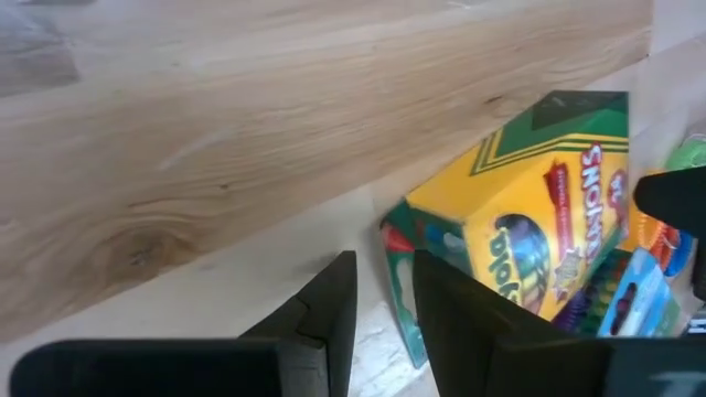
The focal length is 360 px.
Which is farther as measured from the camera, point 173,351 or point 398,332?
point 398,332

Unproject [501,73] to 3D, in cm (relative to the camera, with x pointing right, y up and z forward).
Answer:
(5.6, 4.9, 13.5)

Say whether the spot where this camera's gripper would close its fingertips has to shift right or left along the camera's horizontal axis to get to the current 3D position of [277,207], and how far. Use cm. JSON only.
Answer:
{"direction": "left", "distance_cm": 3.1}

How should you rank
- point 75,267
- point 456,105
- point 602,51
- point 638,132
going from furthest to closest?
point 638,132 > point 602,51 > point 456,105 > point 75,267

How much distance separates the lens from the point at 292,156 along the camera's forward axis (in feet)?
0.313

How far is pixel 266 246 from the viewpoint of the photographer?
0.097 m

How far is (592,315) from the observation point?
0.637 ft

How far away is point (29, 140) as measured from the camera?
65 mm

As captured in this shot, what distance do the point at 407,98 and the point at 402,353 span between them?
9.5 centimetres

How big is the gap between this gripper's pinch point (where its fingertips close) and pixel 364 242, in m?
0.011

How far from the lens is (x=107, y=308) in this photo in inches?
3.08

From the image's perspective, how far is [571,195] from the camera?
0.128 metres

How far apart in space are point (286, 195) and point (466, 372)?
0.197ft

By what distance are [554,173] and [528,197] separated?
0.015 m

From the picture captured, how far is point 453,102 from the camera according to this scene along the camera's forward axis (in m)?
0.124

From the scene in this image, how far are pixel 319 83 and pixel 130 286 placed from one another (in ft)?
0.220

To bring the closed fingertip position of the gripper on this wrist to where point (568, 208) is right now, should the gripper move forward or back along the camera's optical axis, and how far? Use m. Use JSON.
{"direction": "forward", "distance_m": 0.019}

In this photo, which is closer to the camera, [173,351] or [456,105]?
[173,351]

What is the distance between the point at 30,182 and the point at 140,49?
3.3 centimetres

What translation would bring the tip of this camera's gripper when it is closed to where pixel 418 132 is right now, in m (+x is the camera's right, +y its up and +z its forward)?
(0.011, 0.042, 0.009)

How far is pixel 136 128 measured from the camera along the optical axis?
0.074 meters

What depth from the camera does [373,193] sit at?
0.371ft

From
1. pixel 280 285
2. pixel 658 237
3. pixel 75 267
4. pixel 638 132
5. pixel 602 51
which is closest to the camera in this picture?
pixel 75 267

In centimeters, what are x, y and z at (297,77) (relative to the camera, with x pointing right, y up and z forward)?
(-1.5, 3.2, 9.1)

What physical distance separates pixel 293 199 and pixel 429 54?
6.4cm

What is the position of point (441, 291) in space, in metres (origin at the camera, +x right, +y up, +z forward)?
(0.019, -0.020, 0.080)

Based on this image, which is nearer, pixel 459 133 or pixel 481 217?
pixel 481 217
